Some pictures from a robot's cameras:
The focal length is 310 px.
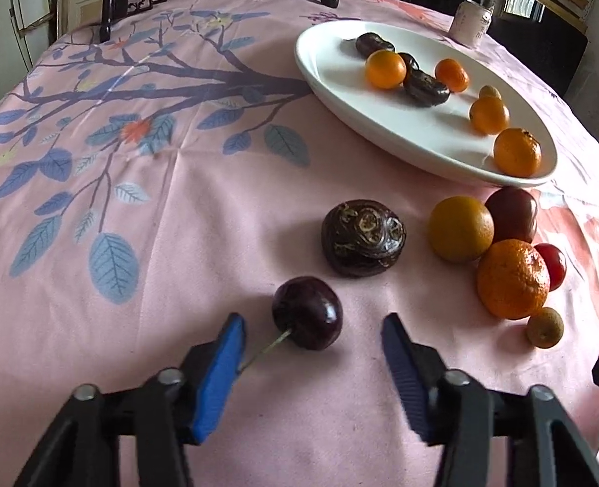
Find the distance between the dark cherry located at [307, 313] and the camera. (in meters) about 0.11m
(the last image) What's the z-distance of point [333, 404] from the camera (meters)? about 0.11m
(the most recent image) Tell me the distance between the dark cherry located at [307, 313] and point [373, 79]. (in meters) about 0.20m
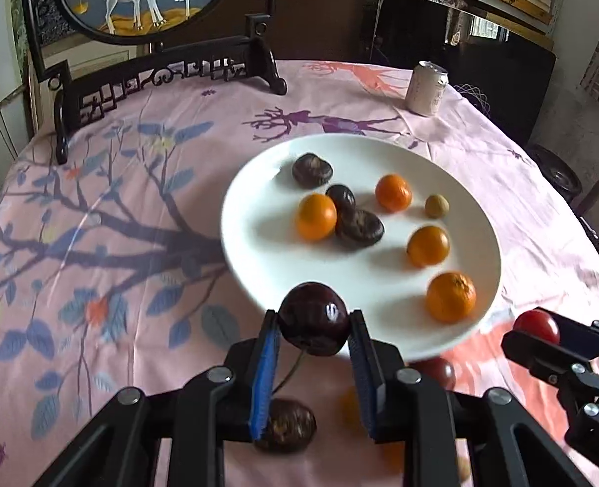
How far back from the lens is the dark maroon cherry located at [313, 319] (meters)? about 0.11m
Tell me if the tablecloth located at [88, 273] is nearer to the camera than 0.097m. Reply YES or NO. NO
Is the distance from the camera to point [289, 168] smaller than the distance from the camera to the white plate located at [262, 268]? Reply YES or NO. NO
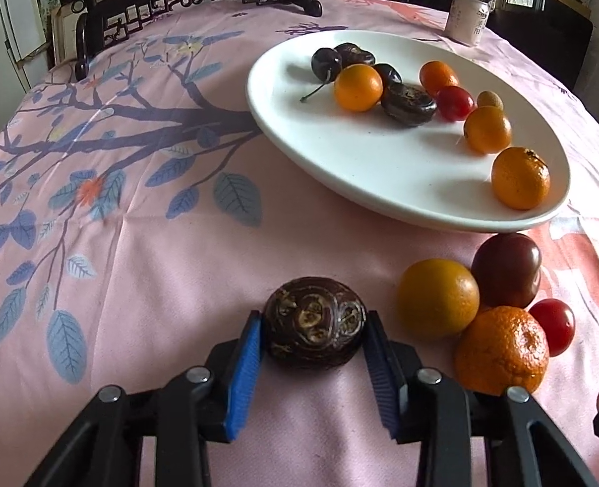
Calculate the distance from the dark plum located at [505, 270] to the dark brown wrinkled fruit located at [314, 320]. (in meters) about 0.09m
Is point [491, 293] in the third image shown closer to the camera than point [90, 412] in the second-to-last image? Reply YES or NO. YES
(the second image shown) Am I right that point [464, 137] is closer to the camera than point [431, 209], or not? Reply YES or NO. NO
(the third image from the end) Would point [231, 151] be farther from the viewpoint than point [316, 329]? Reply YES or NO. YES
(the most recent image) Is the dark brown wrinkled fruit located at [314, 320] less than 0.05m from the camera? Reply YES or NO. NO
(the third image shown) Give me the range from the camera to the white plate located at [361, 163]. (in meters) about 0.18m
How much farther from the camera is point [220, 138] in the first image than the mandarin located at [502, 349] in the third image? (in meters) 0.09m
